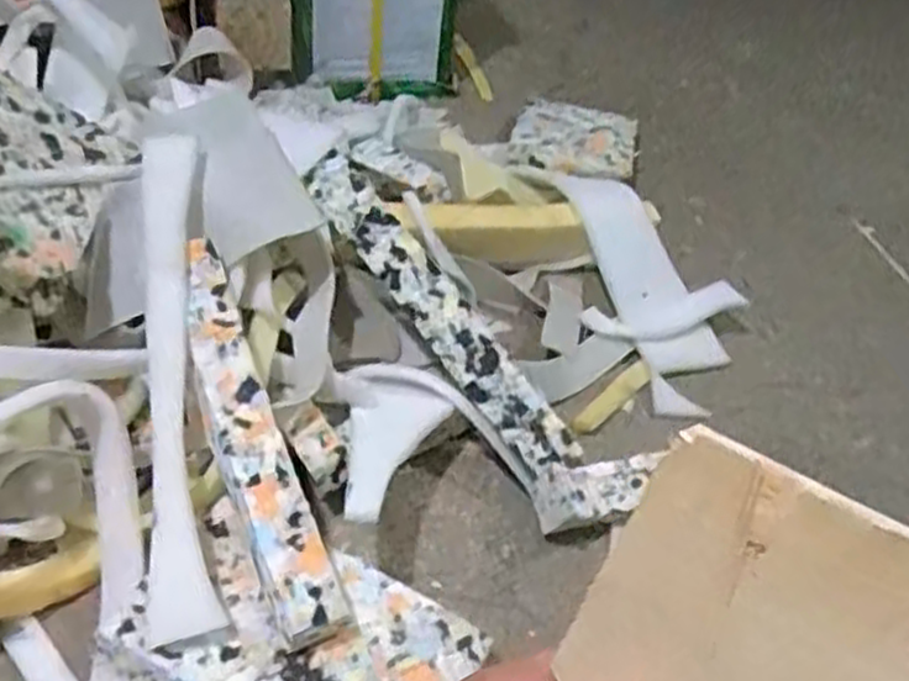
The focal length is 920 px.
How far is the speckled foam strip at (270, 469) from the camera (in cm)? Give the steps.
Edge pixels: (187, 248), (333, 634)
Real span ≈ 28.5 cm
Apparent span = √((333 - 187)² + (634 - 248)²) = 413 px
Distance = focal length × real span / apparent span = 920 × 28.5 / 413 = 63.5 cm
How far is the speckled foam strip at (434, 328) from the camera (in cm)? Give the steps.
Edge pixels: (319, 159), (557, 482)
Real span ≈ 33.8 cm
Apparent span = √((557 - 319)² + (482 - 159)²) = 401 px
Distance = focal length × real span / apparent span = 920 × 33.8 / 401 = 77.5 cm
